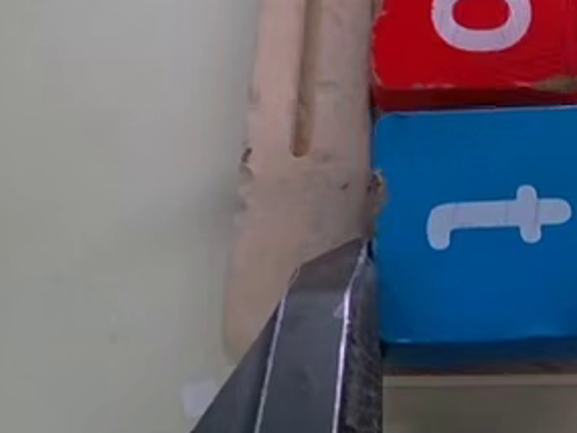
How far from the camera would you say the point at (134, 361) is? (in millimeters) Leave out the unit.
117
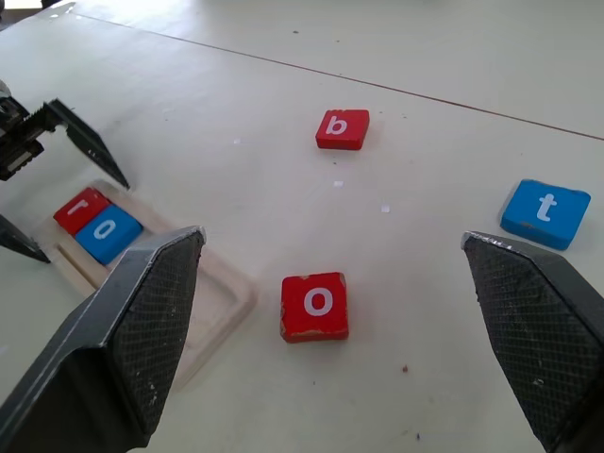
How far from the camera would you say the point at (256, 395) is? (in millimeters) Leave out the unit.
154
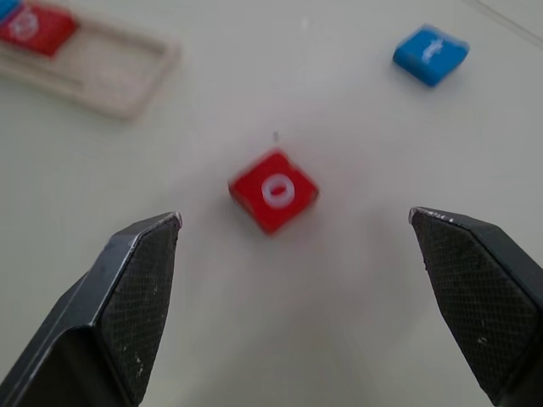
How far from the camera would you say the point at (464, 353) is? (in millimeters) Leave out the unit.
75
